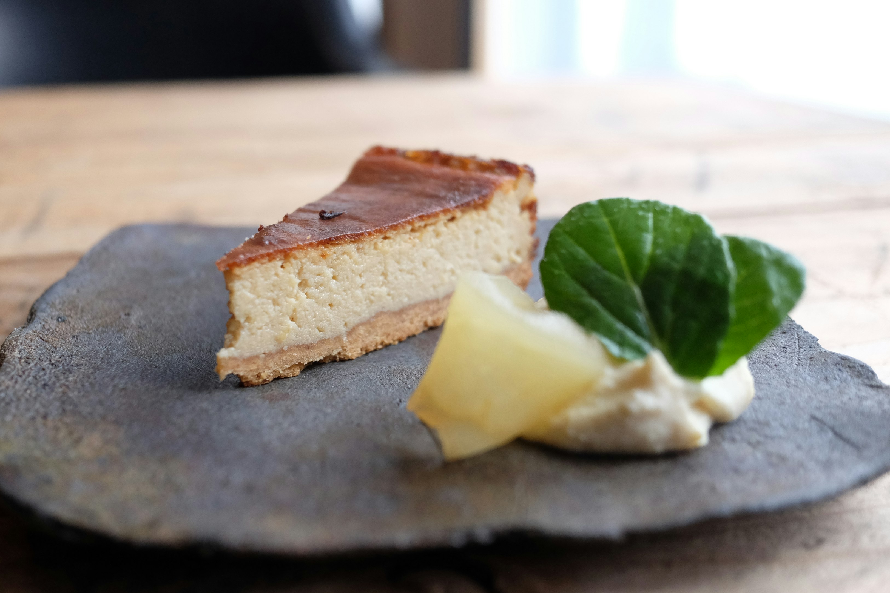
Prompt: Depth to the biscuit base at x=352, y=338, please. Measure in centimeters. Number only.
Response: 27.8

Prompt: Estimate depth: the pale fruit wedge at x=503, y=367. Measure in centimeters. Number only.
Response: 22.5

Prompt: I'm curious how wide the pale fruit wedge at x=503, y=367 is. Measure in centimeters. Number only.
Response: 3.4

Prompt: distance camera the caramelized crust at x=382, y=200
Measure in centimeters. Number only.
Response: 28.9

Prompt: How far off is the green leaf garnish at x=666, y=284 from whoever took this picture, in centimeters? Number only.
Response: 23.1

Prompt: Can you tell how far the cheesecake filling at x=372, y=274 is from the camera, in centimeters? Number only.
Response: 28.0

